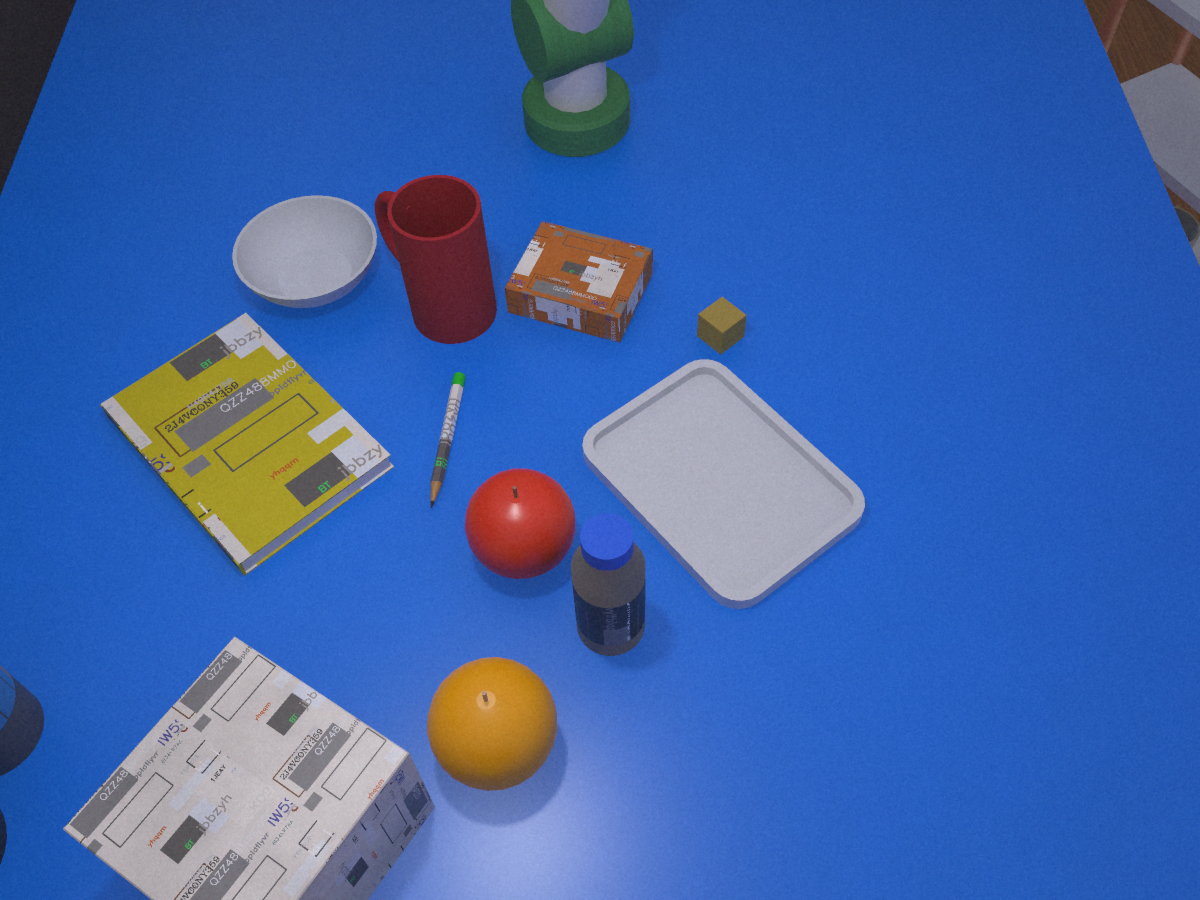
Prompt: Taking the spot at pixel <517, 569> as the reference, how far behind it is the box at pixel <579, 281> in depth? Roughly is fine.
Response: 15cm behind.

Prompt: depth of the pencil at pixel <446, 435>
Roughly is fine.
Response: 81cm or so.

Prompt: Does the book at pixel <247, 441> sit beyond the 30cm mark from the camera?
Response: Yes

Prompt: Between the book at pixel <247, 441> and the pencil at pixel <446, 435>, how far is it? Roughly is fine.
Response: My estimate is 14cm.

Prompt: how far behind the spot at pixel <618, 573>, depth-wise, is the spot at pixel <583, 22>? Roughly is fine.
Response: It's 24cm deeper.

